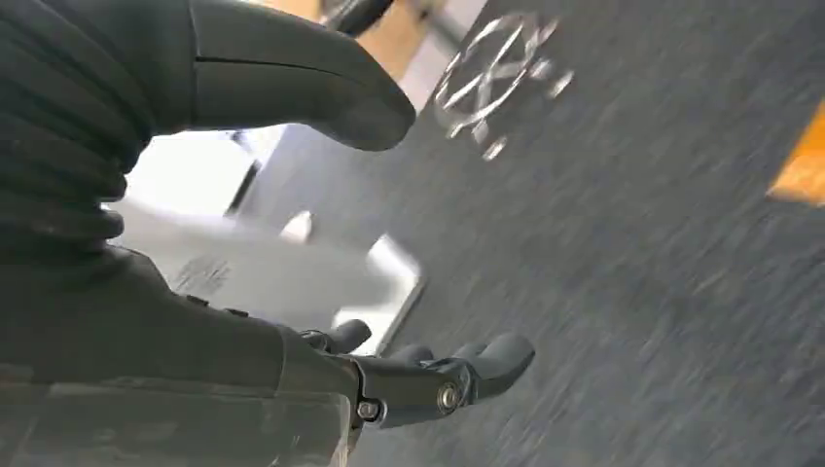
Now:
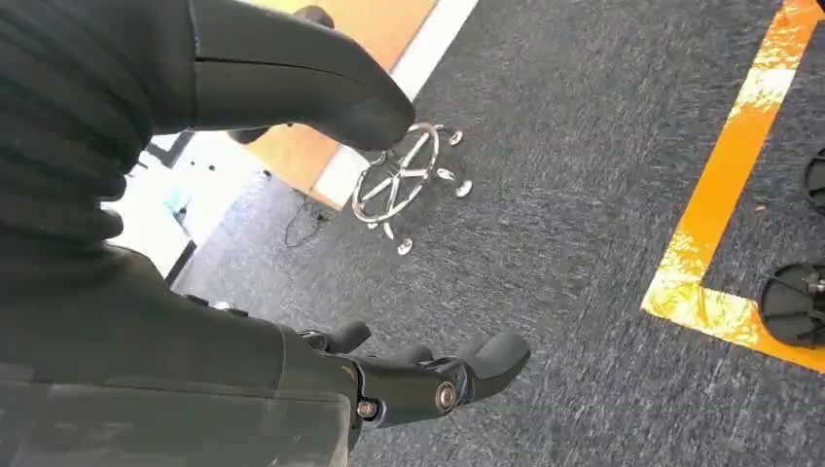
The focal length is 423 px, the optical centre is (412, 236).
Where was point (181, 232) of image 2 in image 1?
[242, 150]
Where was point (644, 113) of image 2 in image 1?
out of view
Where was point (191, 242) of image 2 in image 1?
[255, 161]
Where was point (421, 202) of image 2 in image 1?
[514, 100]
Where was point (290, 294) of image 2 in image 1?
[370, 201]
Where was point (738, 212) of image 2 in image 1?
out of view
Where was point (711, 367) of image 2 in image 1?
out of view
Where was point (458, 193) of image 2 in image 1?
[553, 91]
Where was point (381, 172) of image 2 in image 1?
[468, 72]
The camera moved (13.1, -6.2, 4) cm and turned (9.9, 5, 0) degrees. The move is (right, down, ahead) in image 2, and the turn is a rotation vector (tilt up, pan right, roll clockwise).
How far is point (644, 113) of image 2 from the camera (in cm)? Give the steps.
Match in image 1: out of view, so can't triangulate
Depth by eye ≈ 73.9 cm
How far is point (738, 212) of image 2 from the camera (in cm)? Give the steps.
Match in image 1: out of view, so can't triangulate
Depth by eye ≈ 56.5 cm
